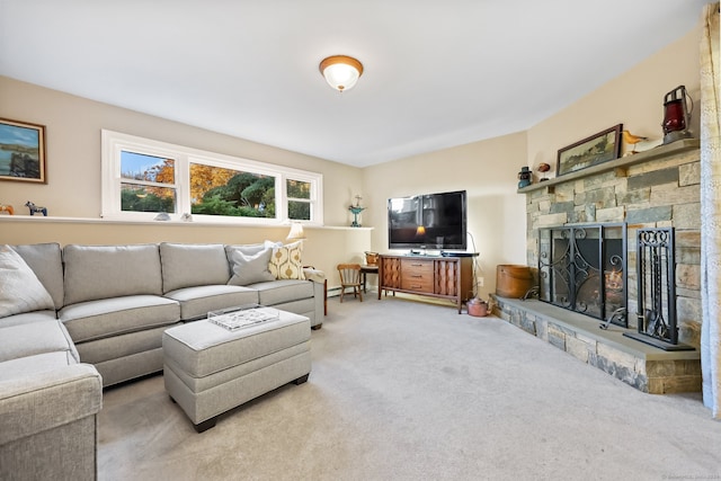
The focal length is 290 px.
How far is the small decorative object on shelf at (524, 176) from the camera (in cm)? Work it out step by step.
Edge pixels: (524, 166), (523, 188)
True size ≈ 26.7 cm
Apparent size = √((524 − 523)² + (188 − 166)²) = 22 px
Distance = focal length × true size ÷ apparent size = 290 × 26.7 ÷ 22 = 352.0 cm
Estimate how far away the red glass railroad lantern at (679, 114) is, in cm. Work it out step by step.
Edge pixels: (680, 85), (677, 140)
True size ≈ 37.4 cm
Apparent size = √((680 − 677)² + (140 − 85)²) = 55 px
Distance = focal length × true size ÷ apparent size = 290 × 37.4 ÷ 55 = 197.2 cm
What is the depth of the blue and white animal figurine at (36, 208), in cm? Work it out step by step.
Edge pixels: (25, 205), (47, 215)
True size ≈ 21.0 cm
Apparent size = √((47 − 25)² + (215 − 205)²) = 24 px
Distance = focal length × true size ÷ apparent size = 290 × 21.0 ÷ 24 = 253.8 cm
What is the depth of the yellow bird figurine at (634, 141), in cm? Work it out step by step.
Edge pixels: (626, 129), (626, 155)
True size ≈ 20.7 cm
Apparent size = 155 − 129 = 26 px
Distance = focal length × true size ÷ apparent size = 290 × 20.7 ÷ 26 = 230.9 cm
